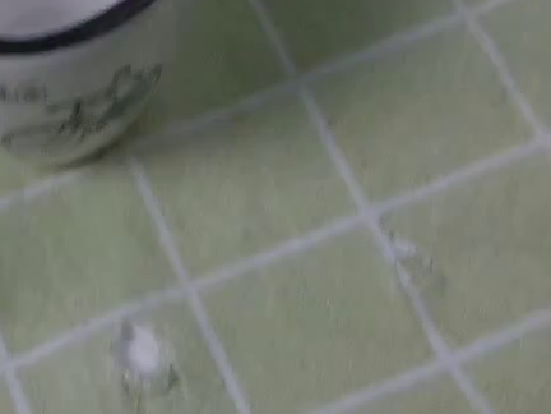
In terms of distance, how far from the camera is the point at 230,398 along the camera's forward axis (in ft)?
0.876

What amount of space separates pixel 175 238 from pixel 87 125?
45 millimetres

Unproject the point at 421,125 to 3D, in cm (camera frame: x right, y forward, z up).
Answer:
(3.6, 30.0, 2.0)

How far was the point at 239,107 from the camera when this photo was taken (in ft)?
0.978

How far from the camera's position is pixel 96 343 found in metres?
0.270

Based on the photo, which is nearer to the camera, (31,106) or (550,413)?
(31,106)

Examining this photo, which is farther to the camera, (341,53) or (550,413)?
(341,53)

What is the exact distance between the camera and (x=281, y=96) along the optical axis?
30.0cm

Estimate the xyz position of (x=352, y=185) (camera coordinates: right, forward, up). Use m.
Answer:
(0.019, 0.292, 0.005)

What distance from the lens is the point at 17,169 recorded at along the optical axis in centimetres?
28.7

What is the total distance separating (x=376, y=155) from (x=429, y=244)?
0.026 meters

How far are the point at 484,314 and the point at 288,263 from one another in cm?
4.6

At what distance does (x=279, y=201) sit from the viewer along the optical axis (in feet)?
0.946

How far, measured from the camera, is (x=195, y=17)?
0.308 meters

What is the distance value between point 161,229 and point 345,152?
50 mm

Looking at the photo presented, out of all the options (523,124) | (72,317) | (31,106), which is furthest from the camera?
(523,124)

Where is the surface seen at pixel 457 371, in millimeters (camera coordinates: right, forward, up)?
(41, 274, -38)

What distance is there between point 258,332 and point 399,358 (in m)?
0.033

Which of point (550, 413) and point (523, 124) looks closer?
point (550, 413)

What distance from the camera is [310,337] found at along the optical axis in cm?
27.4

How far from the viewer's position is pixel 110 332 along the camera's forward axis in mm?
271

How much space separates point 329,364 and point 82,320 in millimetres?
59

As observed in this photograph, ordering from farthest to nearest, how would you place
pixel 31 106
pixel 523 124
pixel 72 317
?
pixel 523 124, pixel 72 317, pixel 31 106
